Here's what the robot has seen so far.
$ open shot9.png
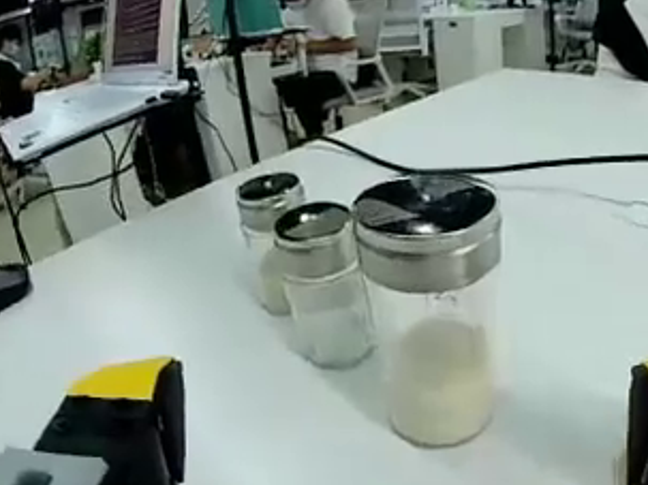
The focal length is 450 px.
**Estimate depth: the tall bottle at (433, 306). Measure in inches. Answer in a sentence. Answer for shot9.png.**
The z-distance from the camera to the tall bottle at (433, 306) is 6.0 inches.

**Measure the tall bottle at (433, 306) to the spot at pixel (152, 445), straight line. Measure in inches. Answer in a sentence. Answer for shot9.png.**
The real-world distance between the tall bottle at (433, 306) and the spot at pixel (152, 445) is approximately 4.1 inches.

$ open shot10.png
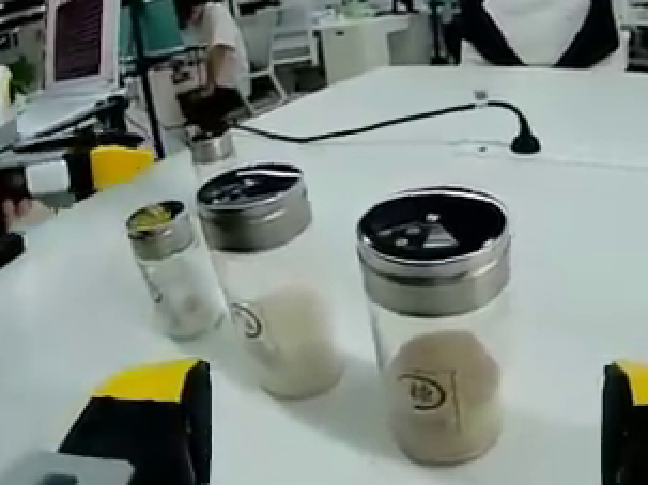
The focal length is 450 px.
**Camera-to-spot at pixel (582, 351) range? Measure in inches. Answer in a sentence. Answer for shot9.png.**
The spot at pixel (582, 351) lies at roughly 8.7 inches from the camera.

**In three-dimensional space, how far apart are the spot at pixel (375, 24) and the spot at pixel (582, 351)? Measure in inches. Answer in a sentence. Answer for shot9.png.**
Going straight from the spot at pixel (375, 24) to the spot at pixel (582, 351) covers 93.6 inches.

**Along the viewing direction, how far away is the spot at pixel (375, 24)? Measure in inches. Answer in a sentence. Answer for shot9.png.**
The camera sees the spot at pixel (375, 24) at a depth of 88.2 inches.

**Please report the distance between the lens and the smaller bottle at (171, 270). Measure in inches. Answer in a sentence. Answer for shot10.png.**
The depth of the smaller bottle at (171, 270) is 11.0 inches.

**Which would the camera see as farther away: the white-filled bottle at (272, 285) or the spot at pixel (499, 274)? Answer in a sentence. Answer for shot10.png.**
Of the white-filled bottle at (272, 285) and the spot at pixel (499, 274), the one with the larger depth is the white-filled bottle at (272, 285).

